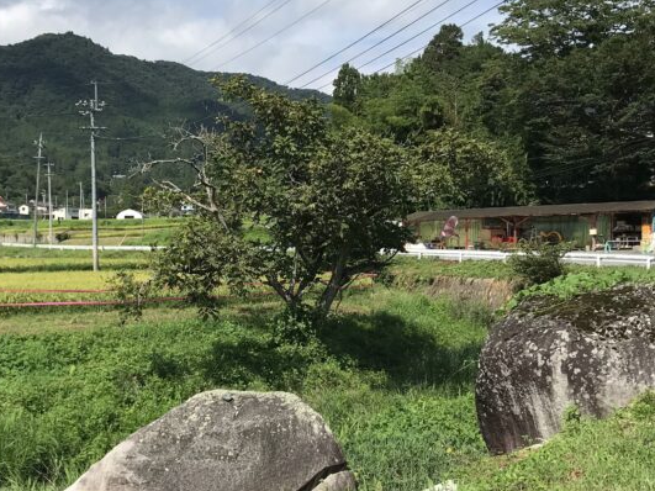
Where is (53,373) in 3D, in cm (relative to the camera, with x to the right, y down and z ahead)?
(-559, 261, 1477)

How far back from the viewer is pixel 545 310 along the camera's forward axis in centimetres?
1060

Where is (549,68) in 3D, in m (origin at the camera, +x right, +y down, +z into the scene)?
(12.95, -10.46, 47.65)

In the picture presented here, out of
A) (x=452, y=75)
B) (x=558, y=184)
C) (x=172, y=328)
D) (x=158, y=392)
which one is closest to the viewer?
(x=158, y=392)

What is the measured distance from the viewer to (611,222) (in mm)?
41647

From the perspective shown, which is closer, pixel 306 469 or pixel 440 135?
pixel 306 469

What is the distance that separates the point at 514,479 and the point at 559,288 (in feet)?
17.5

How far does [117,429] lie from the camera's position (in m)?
11.9

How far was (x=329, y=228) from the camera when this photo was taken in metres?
15.1

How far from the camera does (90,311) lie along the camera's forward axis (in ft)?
67.5

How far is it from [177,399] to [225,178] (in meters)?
4.72

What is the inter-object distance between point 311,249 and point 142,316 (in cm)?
606

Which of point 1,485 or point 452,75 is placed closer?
point 1,485

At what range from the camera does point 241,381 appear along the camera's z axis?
50.6 feet

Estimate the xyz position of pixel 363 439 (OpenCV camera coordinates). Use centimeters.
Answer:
(52, 297, 1159)

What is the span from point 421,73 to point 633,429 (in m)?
62.7

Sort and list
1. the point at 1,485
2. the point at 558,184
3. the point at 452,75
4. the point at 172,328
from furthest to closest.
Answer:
the point at 452,75 > the point at 558,184 > the point at 172,328 > the point at 1,485

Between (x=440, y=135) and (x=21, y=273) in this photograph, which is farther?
(x=21, y=273)

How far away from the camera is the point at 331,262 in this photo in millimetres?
16855

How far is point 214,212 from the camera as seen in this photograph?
15.6 m

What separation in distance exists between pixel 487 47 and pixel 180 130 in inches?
2422

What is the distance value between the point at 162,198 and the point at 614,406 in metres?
9.68

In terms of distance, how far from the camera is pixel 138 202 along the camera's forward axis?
15.4 m
